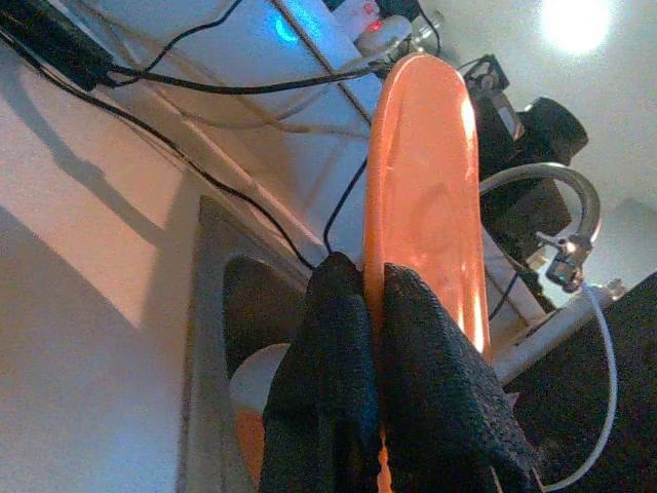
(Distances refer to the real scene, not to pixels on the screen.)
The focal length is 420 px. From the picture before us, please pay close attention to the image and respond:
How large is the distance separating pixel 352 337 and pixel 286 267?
1.578 ft

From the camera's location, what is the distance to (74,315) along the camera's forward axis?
203 millimetres

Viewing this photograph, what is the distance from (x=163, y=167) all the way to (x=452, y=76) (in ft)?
1.137

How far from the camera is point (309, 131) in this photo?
1.779 feet

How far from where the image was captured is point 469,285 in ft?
0.637

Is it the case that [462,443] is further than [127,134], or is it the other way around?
[127,134]

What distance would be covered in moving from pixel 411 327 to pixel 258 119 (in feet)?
1.620

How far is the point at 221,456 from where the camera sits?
210mm

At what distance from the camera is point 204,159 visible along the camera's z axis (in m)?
0.521

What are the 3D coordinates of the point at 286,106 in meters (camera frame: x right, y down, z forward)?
(-0.051, -0.183, 0.518)

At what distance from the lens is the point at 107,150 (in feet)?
1.185

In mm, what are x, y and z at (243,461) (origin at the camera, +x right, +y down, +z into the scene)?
(-44, 109, 221)

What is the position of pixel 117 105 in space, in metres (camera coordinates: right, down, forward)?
(-0.227, -0.161, 0.450)

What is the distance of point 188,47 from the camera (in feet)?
1.495

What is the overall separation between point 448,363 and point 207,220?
15.56 inches

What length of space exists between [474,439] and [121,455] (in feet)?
0.535

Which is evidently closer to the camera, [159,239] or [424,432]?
[424,432]

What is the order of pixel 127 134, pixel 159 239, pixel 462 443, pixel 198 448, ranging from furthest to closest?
1. pixel 127 134
2. pixel 159 239
3. pixel 198 448
4. pixel 462 443

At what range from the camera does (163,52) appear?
0.451m

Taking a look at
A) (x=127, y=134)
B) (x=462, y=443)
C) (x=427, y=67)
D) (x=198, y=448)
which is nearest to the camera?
(x=462, y=443)

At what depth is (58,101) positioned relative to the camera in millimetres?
352

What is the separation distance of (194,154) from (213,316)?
0.912 ft

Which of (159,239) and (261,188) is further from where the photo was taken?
(261,188)
